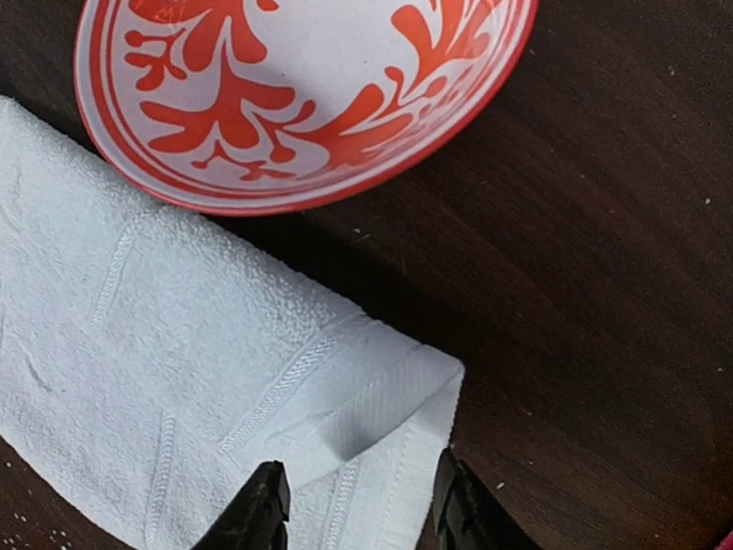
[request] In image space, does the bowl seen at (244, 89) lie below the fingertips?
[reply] no
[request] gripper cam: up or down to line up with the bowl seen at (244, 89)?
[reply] up
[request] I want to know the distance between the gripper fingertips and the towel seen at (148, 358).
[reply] approx. 9.5 centimeters
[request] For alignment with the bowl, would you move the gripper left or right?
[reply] left
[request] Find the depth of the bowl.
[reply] approx. 11.9 centimeters
